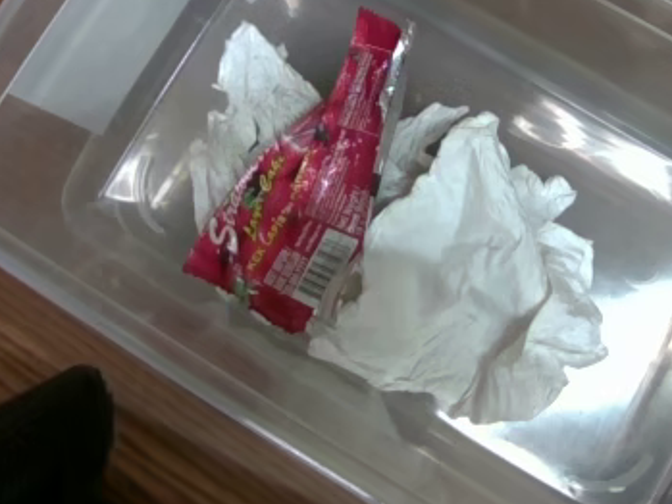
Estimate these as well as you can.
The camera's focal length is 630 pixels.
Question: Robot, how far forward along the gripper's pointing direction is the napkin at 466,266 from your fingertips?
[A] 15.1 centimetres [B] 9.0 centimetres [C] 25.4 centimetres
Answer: [A]

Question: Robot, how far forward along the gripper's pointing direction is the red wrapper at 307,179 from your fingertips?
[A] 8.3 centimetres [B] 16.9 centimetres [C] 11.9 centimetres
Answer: [B]

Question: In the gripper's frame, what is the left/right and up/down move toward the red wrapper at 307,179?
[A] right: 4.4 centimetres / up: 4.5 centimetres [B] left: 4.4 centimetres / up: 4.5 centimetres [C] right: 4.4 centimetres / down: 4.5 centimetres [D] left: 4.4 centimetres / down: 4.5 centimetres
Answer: [D]

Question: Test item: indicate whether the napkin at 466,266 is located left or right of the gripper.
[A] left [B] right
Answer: [B]

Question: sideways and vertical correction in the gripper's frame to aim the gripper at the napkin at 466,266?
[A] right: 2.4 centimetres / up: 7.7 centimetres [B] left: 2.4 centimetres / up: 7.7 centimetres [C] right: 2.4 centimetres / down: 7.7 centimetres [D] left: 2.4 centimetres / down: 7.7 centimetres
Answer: [C]

